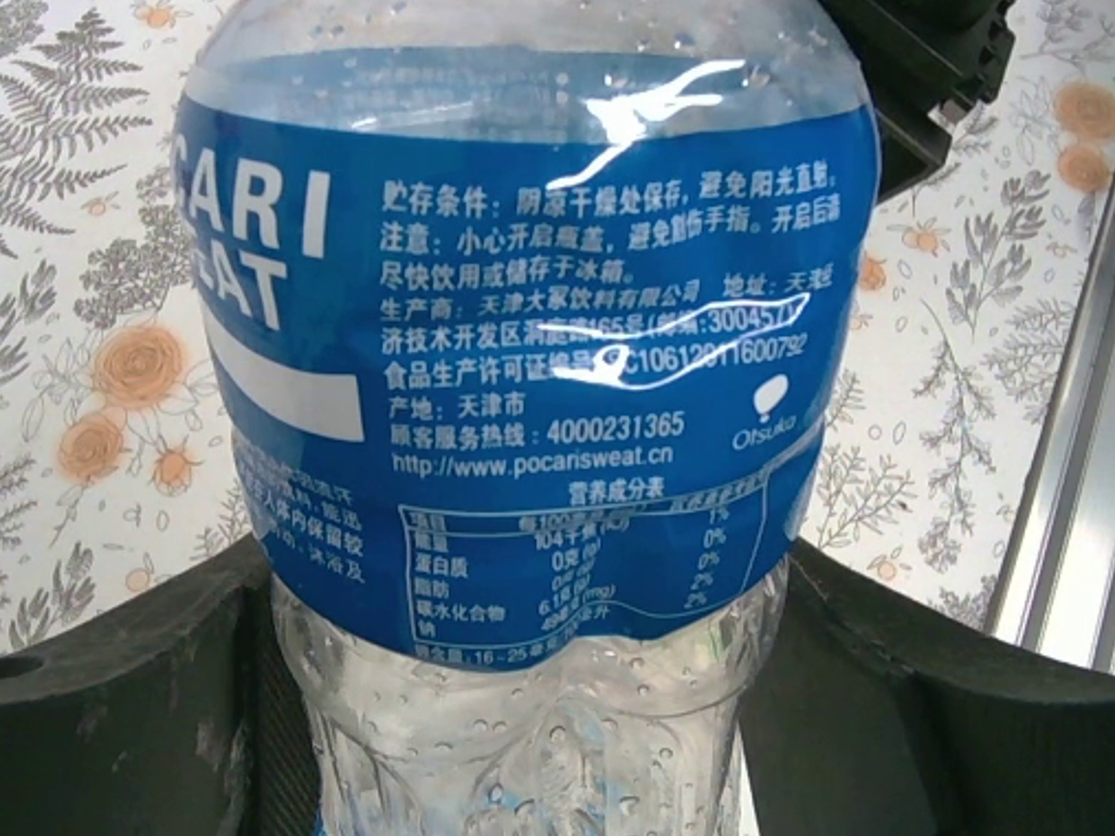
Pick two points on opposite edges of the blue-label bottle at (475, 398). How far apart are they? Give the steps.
Actual size ~ 5.2 cm
Opposite edges: (223, 398), (830, 398)
Size in pixels = 830 - 223 = 607 px
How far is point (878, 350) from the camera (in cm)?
40.4
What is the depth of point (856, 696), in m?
0.081
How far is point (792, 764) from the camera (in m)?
0.101
